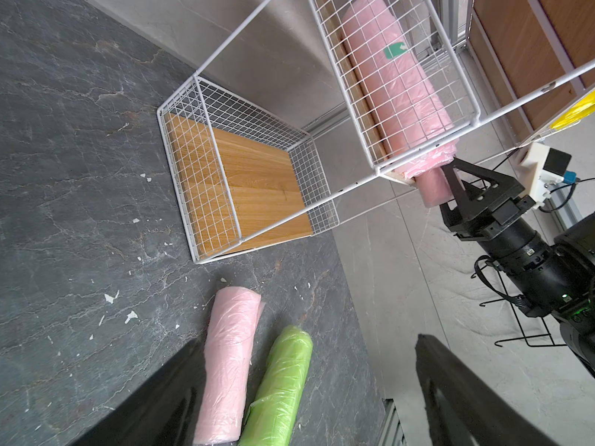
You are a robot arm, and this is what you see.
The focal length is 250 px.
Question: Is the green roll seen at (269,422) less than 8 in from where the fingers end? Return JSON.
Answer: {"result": false}

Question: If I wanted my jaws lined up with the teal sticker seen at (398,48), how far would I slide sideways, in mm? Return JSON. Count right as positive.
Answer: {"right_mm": 71}

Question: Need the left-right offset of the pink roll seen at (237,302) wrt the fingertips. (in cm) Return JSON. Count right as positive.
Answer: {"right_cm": -8.6}

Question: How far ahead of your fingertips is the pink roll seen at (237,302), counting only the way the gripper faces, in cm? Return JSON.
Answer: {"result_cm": 14.9}

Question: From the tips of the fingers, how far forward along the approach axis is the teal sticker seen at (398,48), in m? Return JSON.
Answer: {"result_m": 0.179}

